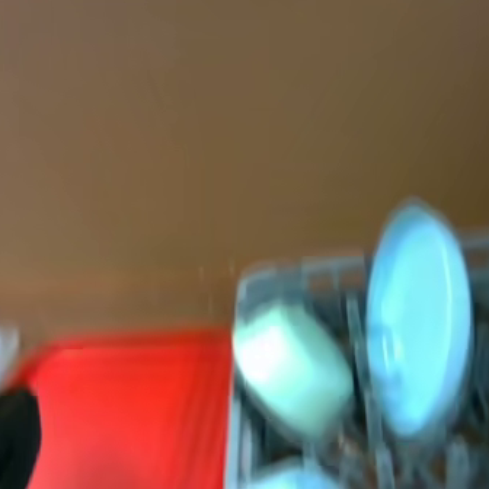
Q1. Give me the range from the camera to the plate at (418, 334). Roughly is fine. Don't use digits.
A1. Sixteen inches.

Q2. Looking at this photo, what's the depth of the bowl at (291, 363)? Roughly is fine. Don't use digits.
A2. Fifteen inches.

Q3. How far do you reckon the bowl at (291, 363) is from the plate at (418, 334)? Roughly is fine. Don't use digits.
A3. Five inches.

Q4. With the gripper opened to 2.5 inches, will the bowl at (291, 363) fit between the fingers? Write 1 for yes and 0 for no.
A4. 0

